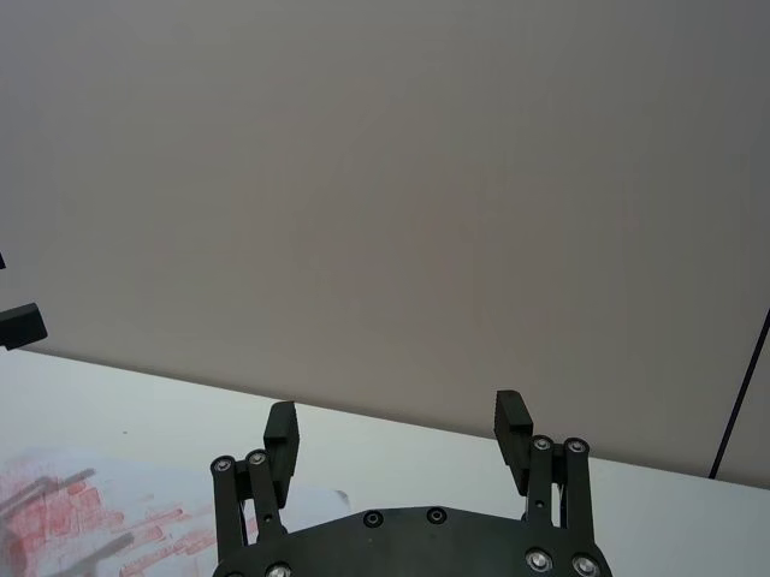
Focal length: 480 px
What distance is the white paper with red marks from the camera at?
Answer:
Around 35.1 centimeters
